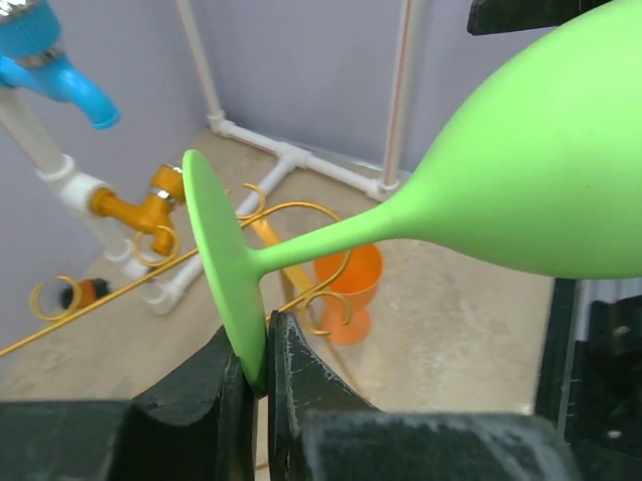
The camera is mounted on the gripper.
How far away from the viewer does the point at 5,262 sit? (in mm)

562 mm

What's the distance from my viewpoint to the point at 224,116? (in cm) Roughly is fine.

85 cm

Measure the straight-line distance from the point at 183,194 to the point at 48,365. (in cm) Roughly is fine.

42 cm

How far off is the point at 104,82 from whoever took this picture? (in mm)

615 mm

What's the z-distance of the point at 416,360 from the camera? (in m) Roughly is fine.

0.61 m

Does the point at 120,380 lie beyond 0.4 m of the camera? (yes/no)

Yes

